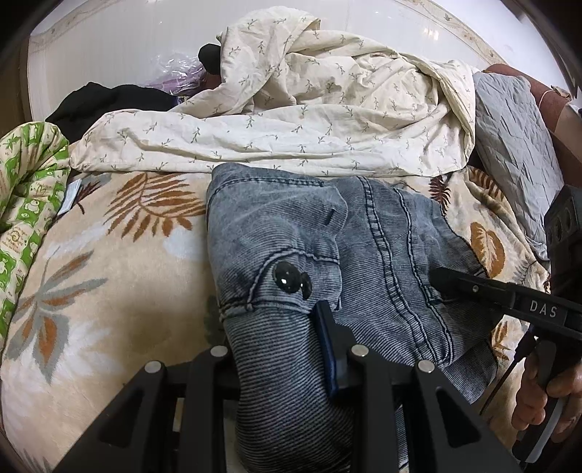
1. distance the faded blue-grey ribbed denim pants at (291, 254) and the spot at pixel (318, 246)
roughly 1.1 in
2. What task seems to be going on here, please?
Handling or sorting clothes
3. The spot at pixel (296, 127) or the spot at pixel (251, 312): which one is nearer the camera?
the spot at pixel (251, 312)
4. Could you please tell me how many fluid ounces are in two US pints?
There are 32 US fluid ounces in two US pints.
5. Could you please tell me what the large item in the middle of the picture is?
It is a crumpled dark blue-grey garment that looks like denim.
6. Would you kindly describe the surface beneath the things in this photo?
They are on a beige fabric printed with brown and grey leaves.
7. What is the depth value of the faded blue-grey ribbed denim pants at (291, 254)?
roughly 4.1 in
